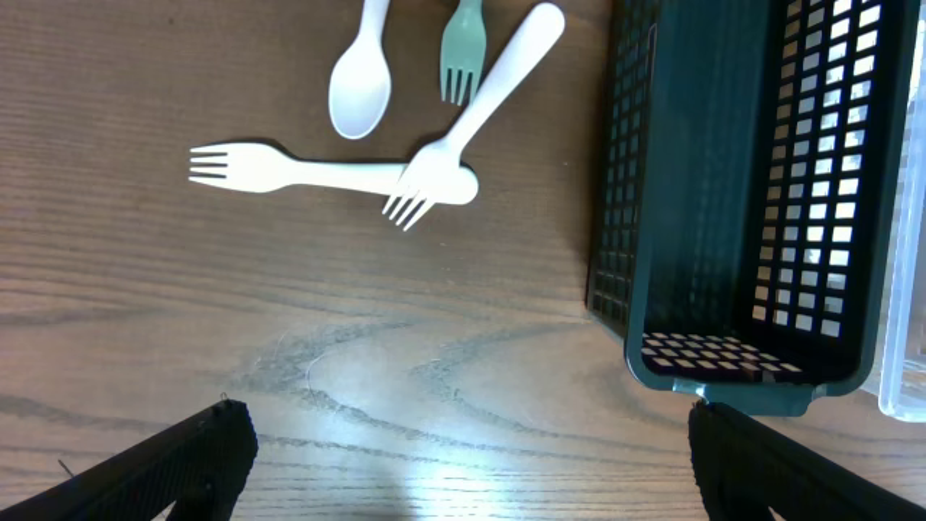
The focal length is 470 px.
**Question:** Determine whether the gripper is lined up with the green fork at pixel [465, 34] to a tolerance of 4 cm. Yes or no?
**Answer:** No.

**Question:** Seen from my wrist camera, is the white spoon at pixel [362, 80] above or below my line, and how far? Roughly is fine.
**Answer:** Move 5 cm up.

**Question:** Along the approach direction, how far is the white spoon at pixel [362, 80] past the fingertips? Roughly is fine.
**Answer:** About 21 cm, forward only.

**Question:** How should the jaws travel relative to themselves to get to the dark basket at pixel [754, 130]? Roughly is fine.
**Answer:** Looks like 19 cm right, 2 cm up and 24 cm forward.

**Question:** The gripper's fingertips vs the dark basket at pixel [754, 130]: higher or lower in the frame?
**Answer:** In the frame, the gripper's fingertips appear lower than the dark basket at pixel [754, 130].

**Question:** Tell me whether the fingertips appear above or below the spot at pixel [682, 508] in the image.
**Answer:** The fingertips appear above the spot at pixel [682, 508] in the image.

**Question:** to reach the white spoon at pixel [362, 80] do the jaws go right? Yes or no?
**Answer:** No.

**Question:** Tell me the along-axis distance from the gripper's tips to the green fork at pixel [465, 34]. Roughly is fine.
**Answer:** Looks like 23 cm.

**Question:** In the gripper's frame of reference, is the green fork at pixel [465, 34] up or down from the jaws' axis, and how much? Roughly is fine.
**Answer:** For the arm to point straight at the green fork at pixel [465, 34], its up/down shift in the gripper's frame is 7 cm up.

